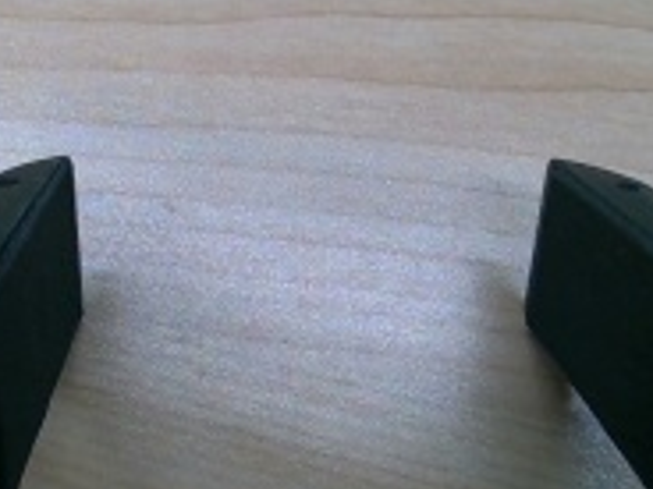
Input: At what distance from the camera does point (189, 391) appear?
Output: Approx. 4.0 inches
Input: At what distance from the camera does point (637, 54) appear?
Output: Approx. 5.3 inches
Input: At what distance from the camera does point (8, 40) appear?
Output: Approx. 4.8 inches
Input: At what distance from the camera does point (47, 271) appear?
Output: Approx. 3.1 inches
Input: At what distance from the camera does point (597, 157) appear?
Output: Approx. 4.9 inches
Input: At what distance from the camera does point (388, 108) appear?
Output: Approx. 4.9 inches
